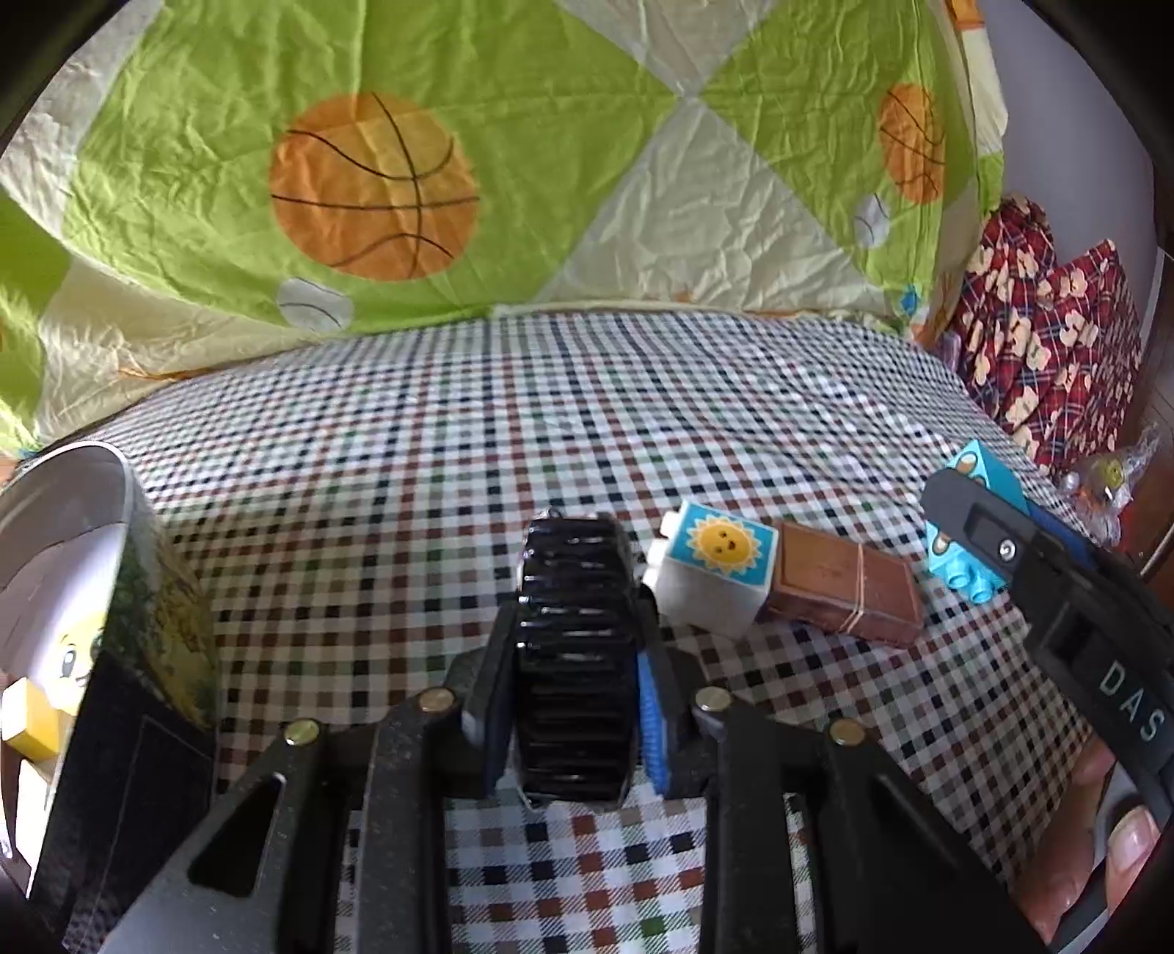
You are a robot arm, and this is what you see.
<question>What width must the gripper clear to close on the black ribbed clip? (Unit: mm)</question>
<answer>27 millimeters</answer>
<question>which is deeper the brown block or the black ribbed clip
A: the brown block
B: the black ribbed clip</question>
<answer>A</answer>
<question>Could you work out the distance between the brown block at (844, 588) and the black ribbed clip at (573, 573)?
A: 117 millimeters
B: 71 millimeters</question>
<answer>A</answer>
